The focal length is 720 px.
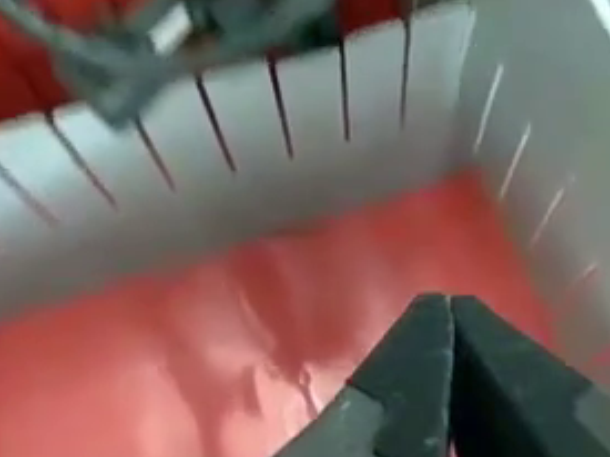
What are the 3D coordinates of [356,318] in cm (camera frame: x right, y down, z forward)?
(3.3, 5.6, 45.1)

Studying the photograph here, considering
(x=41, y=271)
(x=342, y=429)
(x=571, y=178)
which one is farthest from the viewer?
(x=41, y=271)

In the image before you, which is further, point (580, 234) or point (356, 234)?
point (356, 234)

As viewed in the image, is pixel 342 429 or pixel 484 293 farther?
pixel 484 293

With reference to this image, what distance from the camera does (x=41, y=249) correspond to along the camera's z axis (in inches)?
15.93

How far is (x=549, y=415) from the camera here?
0.066m

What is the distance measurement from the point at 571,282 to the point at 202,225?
0.705ft

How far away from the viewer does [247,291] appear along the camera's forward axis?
18.24 inches

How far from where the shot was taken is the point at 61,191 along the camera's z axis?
1.185 ft

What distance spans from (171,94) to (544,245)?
201 mm

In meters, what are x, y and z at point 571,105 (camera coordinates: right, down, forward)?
(0.101, -0.047, 0.262)

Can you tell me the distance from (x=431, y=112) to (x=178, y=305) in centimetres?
19.9

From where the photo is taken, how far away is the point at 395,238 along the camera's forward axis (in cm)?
46.9

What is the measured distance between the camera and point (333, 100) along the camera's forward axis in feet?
1.182

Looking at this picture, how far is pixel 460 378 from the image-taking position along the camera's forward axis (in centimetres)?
8.8

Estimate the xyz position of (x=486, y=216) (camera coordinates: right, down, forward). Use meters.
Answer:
(0.121, -0.008, 0.468)

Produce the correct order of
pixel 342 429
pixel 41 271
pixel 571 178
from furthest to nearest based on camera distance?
pixel 41 271 → pixel 571 178 → pixel 342 429

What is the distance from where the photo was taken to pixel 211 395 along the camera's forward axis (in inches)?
17.39

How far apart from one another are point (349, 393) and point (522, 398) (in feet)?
0.057

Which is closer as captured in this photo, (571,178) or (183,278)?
(571,178)

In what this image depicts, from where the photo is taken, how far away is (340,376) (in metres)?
0.439

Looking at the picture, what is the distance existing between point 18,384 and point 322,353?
0.601ft

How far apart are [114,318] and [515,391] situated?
419 mm
